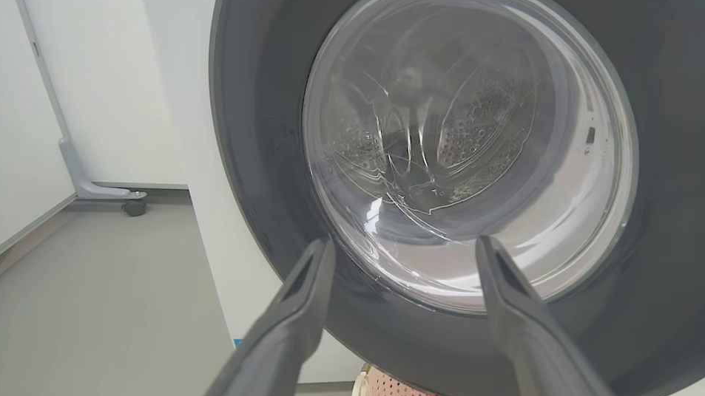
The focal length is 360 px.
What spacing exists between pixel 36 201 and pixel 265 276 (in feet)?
2.633

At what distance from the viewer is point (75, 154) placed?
3.388ft

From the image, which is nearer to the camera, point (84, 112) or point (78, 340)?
point (78, 340)

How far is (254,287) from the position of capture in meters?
0.486

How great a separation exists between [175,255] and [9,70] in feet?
1.754

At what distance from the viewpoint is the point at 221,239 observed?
17.63 inches

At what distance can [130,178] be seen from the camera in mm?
1063

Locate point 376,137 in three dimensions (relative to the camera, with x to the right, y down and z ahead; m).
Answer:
(0.028, -0.068, 0.408)

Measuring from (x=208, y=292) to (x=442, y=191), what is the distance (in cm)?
57.2

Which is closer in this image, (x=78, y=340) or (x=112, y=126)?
(x=78, y=340)

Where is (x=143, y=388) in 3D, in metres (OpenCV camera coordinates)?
(-0.326, 0.300, 0.589)

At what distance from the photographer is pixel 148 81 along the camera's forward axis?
0.935m

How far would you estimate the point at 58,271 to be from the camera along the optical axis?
2.740ft

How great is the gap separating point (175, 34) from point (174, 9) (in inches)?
0.81

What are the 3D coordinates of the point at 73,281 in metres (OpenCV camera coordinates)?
(-0.580, 0.176, 0.807)

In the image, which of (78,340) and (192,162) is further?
(78,340)

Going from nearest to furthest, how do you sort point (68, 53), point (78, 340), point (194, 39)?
point (194, 39), point (78, 340), point (68, 53)

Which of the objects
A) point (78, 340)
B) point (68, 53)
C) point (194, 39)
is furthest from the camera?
point (68, 53)

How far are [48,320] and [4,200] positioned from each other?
0.335 meters

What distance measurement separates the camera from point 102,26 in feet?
2.892

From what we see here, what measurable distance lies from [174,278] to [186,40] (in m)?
0.619

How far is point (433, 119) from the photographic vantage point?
1.307ft

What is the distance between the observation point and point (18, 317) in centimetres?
70.7
